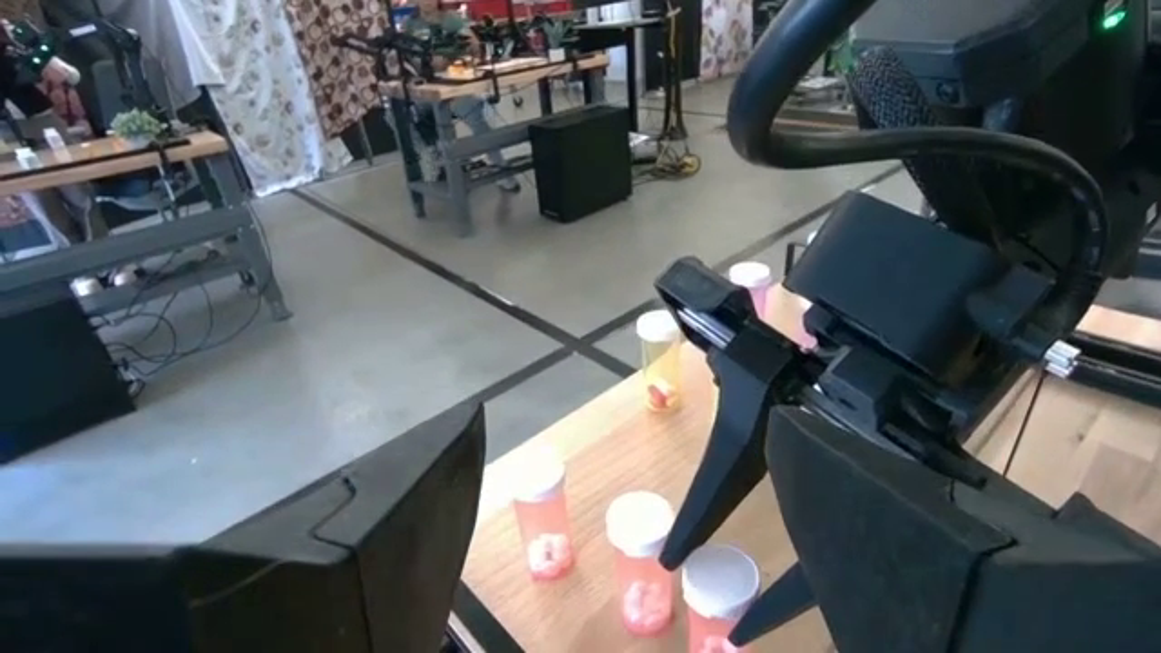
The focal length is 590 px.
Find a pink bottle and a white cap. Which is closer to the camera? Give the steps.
Pink bottle: at (537, 501), depth ≈ 25.2 cm
White cap: at (719, 572), depth ≈ 20.6 cm
Depths: 20.6 < 25.2
Closer to the camera: white cap
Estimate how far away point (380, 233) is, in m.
3.695
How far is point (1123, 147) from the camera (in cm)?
17.9
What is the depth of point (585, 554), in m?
0.292
